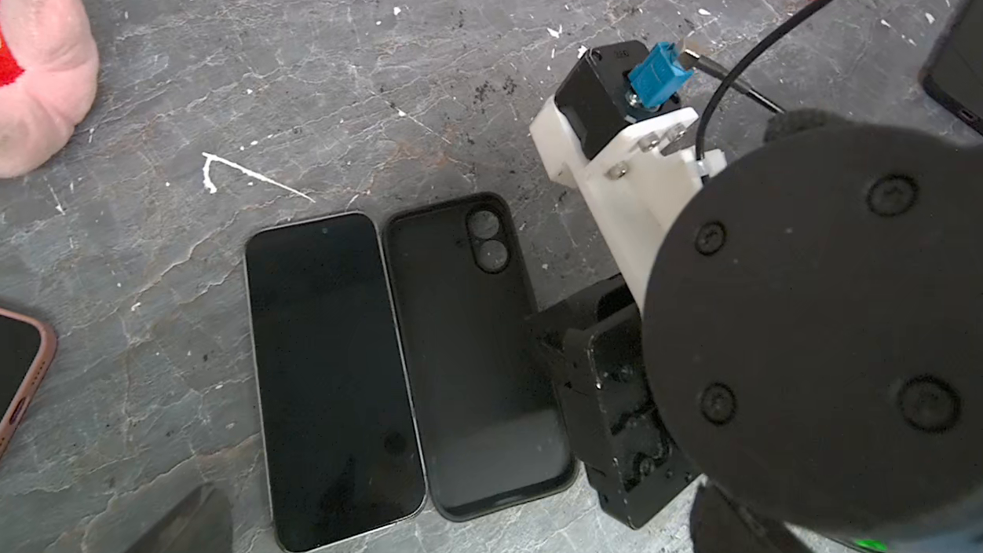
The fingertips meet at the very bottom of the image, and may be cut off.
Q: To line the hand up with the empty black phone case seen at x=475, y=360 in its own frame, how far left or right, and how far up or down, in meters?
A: 0.006 right and 0.100 down
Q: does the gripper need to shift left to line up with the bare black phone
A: yes
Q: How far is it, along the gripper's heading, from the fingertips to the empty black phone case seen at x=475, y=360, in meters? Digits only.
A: 0.157
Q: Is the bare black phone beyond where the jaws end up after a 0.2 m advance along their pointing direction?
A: no
